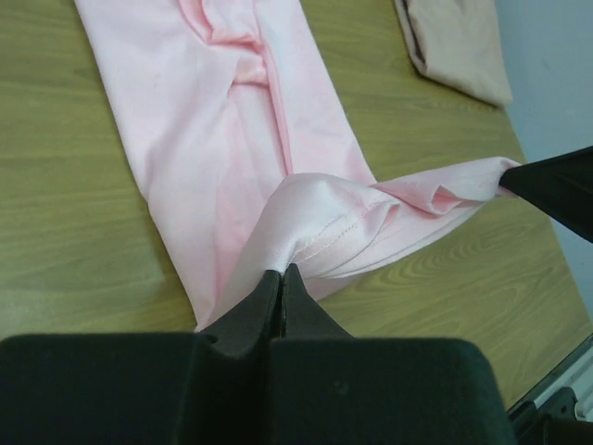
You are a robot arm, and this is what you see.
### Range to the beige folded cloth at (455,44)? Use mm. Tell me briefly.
Roughly 564 mm.

